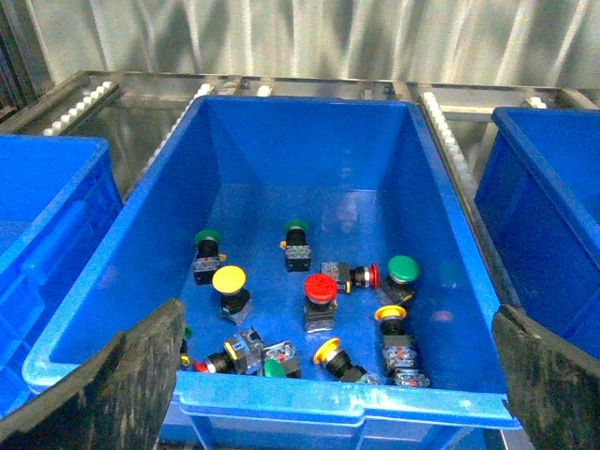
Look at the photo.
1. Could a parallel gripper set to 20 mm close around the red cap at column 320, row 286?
No.
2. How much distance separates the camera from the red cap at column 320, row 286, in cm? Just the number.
43.8
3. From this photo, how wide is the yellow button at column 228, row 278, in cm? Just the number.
3.9
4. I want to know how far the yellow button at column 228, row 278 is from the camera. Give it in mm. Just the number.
453
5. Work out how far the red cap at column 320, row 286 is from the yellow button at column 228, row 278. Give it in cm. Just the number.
11.1
